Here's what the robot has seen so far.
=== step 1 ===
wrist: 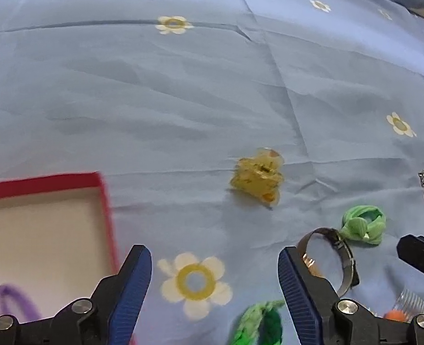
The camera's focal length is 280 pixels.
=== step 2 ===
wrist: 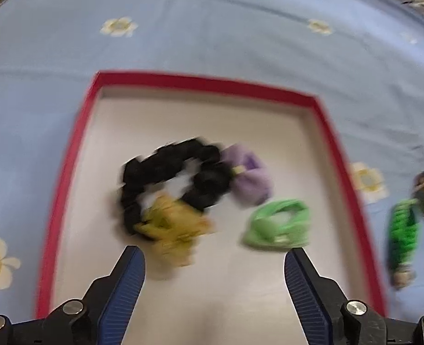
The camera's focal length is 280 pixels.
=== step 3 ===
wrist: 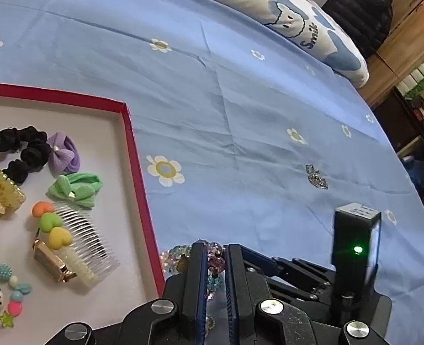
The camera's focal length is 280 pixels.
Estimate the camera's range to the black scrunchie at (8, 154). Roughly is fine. Approximately 23 cm.
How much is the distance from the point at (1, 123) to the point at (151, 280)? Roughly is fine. Just about 23 cm.
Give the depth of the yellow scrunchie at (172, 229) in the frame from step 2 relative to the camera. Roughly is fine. I'd estimate 16 cm.
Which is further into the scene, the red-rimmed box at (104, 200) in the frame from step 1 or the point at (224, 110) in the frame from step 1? Farther: the point at (224, 110) in the frame from step 1
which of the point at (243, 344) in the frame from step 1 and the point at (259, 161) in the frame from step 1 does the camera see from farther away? It would be the point at (259, 161) in the frame from step 1.
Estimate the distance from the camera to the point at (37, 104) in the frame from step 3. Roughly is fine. The depth is 28 cm.
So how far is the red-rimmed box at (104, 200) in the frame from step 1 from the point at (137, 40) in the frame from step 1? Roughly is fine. It comes to 21 cm.
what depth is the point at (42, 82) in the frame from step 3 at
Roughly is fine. About 31 cm.
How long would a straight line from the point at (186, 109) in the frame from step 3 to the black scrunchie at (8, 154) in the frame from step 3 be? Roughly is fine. It comes to 27 cm.
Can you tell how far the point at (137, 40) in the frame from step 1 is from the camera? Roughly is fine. It's 29 cm away.
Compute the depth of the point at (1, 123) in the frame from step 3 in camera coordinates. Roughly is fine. Looks like 24 cm.
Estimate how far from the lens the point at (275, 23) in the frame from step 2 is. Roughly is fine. It's about 37 cm away.
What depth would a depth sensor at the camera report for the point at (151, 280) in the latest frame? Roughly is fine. The camera is 23 cm from the point at (151, 280) in the latest frame.
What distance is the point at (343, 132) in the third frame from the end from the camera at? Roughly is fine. It's about 28 cm away.
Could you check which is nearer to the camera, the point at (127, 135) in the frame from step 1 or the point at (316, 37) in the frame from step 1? Closer: the point at (127, 135) in the frame from step 1
